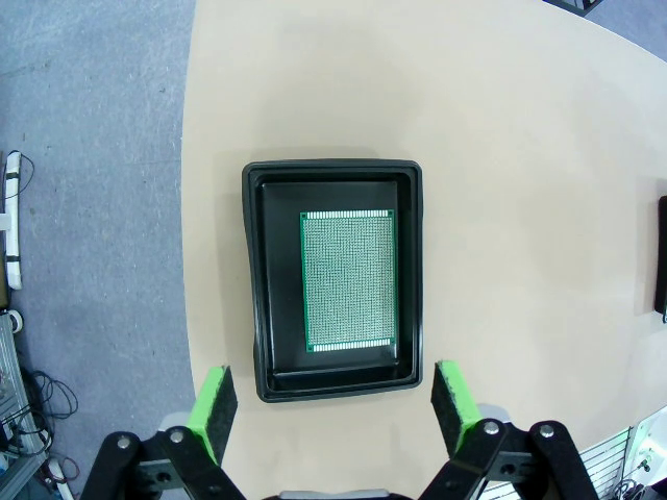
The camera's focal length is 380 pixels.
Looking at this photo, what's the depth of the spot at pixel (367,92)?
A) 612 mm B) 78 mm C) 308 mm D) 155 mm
C) 308 mm

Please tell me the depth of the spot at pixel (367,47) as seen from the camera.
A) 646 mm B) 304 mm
B) 304 mm

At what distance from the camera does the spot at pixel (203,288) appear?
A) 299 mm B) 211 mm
A) 299 mm

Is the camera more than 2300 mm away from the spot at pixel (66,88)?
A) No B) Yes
A) No

